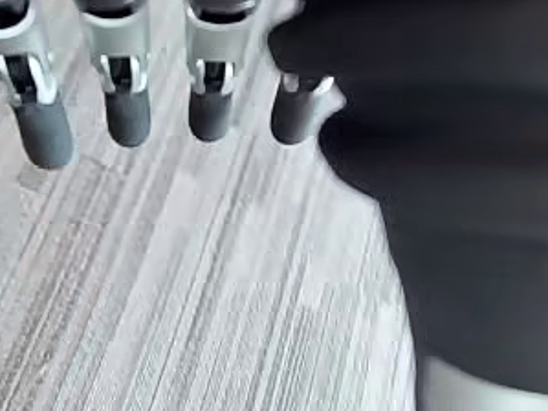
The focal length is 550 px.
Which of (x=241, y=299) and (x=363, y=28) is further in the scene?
(x=241, y=299)

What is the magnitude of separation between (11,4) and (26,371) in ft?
1.742

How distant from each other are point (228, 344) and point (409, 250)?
25.71 inches

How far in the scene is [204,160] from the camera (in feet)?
2.423

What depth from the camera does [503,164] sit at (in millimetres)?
53

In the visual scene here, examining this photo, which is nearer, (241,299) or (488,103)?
(488,103)

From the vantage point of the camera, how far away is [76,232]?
0.618 m

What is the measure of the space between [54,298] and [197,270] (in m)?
0.182

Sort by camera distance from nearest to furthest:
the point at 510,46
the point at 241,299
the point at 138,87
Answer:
the point at 510,46 → the point at 138,87 → the point at 241,299

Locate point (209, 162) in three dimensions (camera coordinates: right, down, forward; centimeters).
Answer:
(-8.7, -5.8, 74.3)

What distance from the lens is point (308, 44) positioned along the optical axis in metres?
0.063

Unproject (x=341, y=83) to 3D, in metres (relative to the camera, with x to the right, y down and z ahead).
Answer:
(0.007, -0.013, 0.064)

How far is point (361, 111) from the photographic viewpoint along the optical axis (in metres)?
0.063

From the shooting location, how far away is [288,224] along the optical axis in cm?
78.9

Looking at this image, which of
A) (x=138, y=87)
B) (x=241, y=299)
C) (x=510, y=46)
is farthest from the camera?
(x=241, y=299)

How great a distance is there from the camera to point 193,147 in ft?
2.402

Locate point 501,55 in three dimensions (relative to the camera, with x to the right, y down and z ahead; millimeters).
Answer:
(18, -12, 49)

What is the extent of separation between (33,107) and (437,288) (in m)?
0.124

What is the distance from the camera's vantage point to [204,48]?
0.143m

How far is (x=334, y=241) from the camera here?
0.828 m

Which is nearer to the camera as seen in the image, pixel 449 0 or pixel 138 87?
pixel 449 0

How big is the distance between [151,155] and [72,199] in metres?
0.119

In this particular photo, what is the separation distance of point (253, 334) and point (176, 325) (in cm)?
10.7
